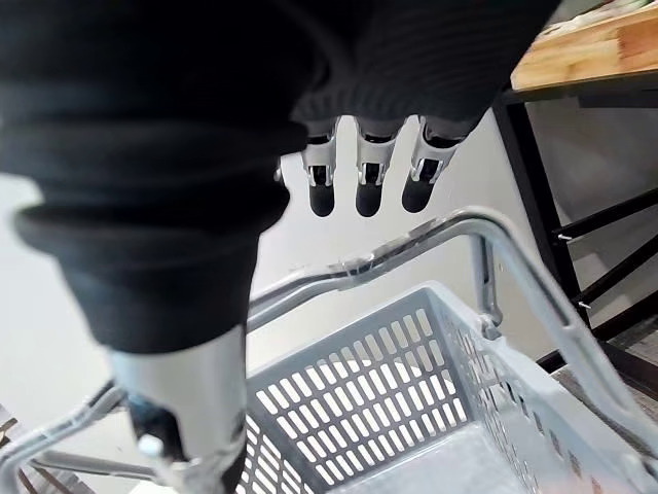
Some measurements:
which farther the spot at pixel x=517, y=400 or the spot at pixel x=351, y=359: The spot at pixel x=351, y=359.
which farther the spot at pixel x=199, y=459 or the spot at pixel x=432, y=354: The spot at pixel x=432, y=354.
which farther the spot at pixel x=324, y=424 or the spot at pixel x=50, y=43: The spot at pixel x=324, y=424.
